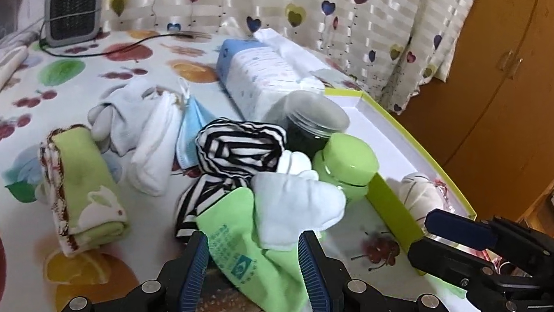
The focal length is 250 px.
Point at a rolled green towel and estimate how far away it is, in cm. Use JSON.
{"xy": [84, 189], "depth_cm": 14.4}
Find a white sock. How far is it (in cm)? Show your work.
Position in the image: (294, 209)
Edges: (255, 213), (345, 201)
Size in the image = √((345 − 255)² + (213 − 201)²) = 91 px
Physical size ≈ 6.7 cm
Depth = focal length × physical size ÷ size in the image = 250 × 6.7 ÷ 91 = 18.4 cm
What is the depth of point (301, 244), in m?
0.112
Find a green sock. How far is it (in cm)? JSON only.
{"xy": [248, 255], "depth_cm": 17.4}
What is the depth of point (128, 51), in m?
0.367
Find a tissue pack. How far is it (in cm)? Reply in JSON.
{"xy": [265, 78], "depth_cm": 25.2}
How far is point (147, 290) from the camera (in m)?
0.073
